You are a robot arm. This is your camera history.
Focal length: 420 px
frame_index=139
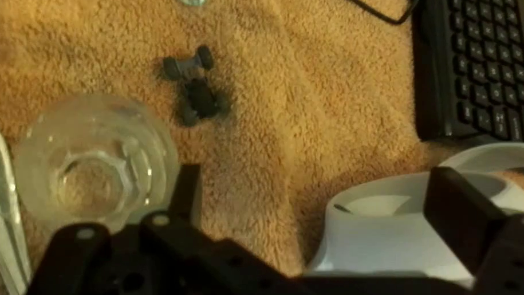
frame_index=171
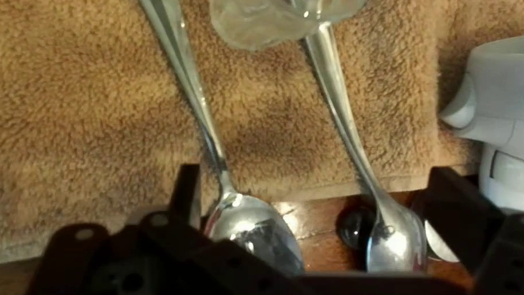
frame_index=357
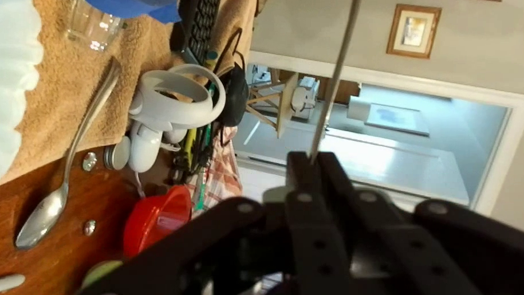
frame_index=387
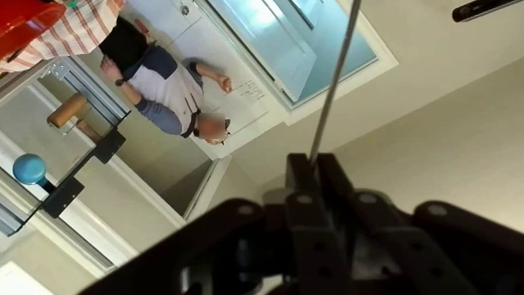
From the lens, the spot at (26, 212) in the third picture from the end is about 0.152 m away.
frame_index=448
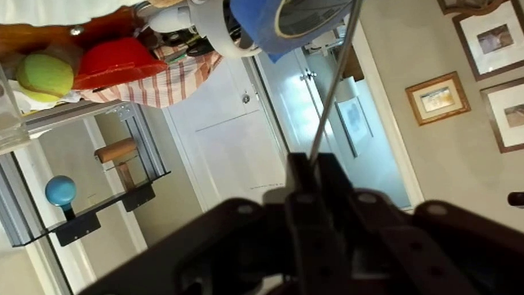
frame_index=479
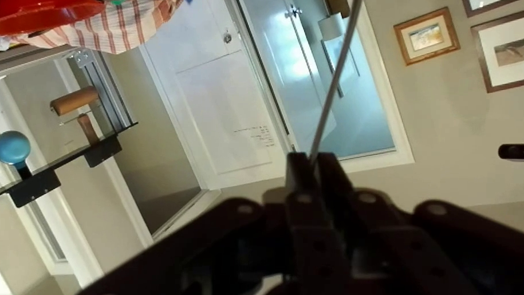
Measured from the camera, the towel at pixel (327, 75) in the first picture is 0.277 m away.
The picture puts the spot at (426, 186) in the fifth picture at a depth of 2.885 m.
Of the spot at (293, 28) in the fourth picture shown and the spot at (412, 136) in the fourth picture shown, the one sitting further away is the spot at (293, 28) in the fourth picture shown.
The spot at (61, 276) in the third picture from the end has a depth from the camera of 3.396 m.
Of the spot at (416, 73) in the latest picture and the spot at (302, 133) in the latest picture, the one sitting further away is the spot at (302, 133) in the latest picture.
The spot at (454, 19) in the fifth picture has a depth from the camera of 2.526 m.
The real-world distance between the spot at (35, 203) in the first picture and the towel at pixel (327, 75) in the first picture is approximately 0.187 m.
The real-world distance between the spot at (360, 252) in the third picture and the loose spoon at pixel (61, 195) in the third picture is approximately 0.333 m.
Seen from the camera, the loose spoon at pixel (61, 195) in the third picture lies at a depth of 0.376 m.
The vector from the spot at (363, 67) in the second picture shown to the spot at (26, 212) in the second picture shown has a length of 0.168 m.
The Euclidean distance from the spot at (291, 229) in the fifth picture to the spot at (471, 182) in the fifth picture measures 2.953 m.
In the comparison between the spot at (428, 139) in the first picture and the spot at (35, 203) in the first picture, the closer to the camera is the spot at (35, 203) in the first picture.
